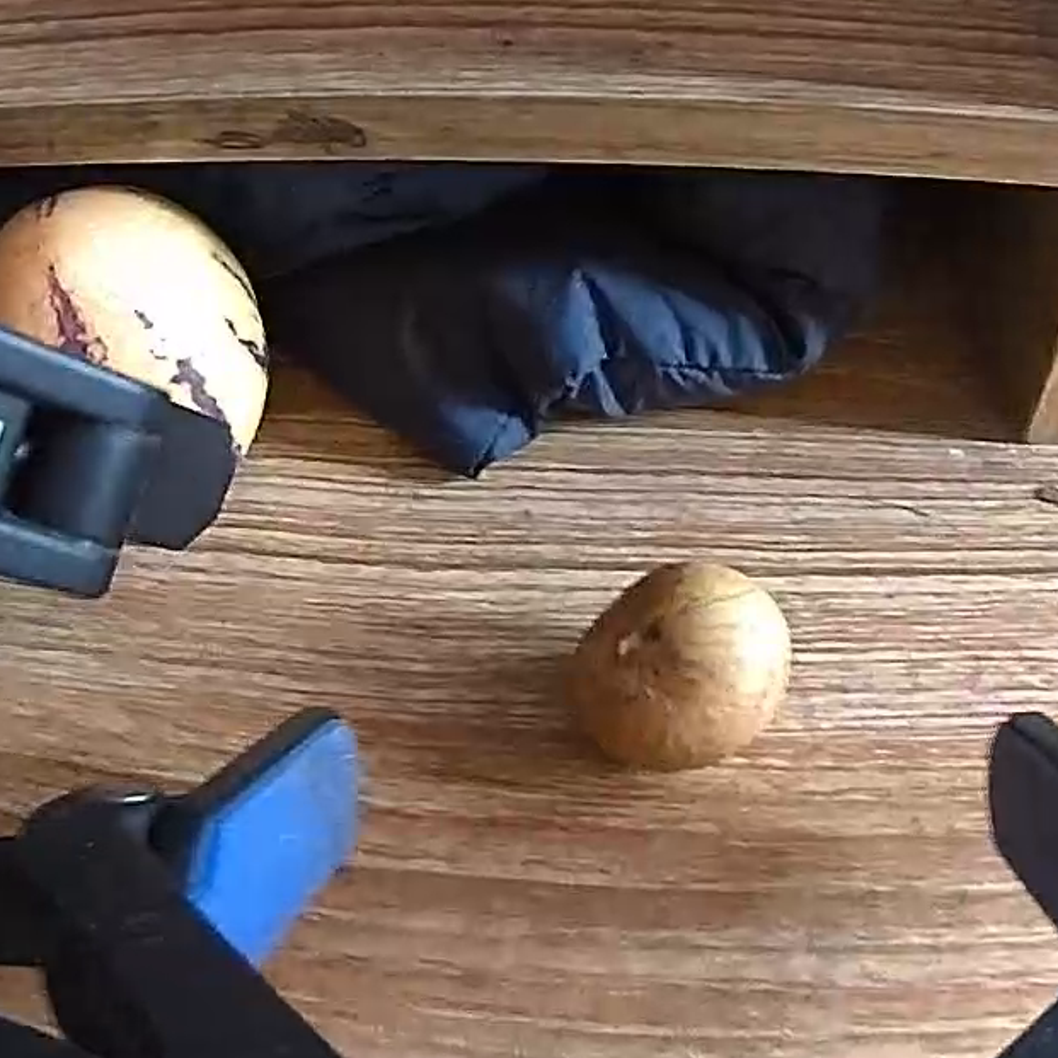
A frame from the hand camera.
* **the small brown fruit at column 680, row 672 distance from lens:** 15.7 cm.
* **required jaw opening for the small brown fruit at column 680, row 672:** 2.9 cm.
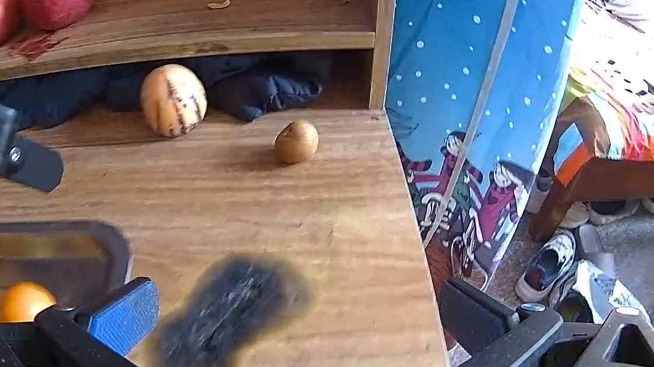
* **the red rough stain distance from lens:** 31.1 cm.
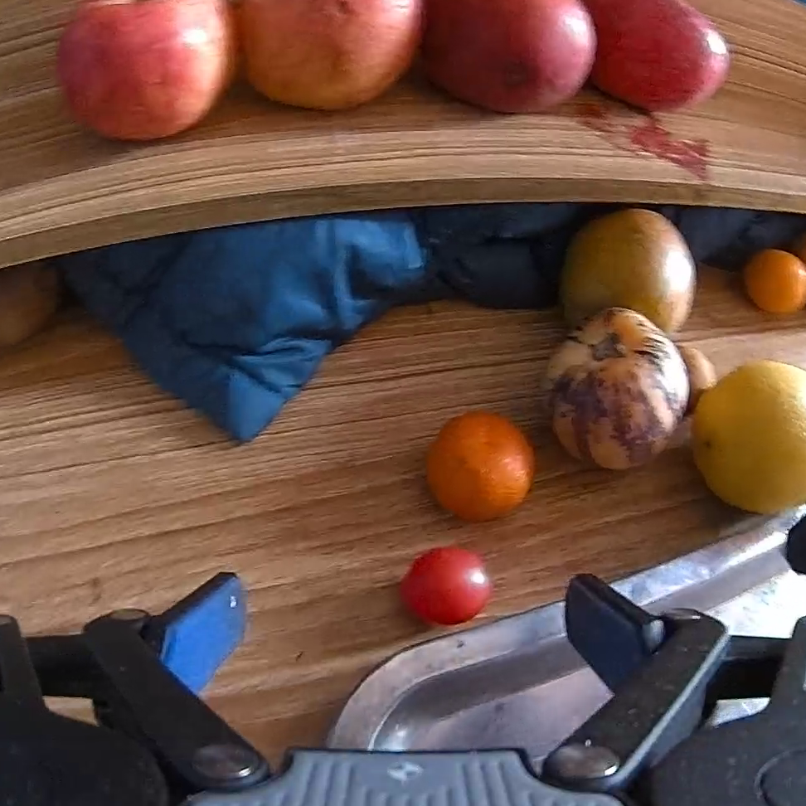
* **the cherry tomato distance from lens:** 16.4 cm.
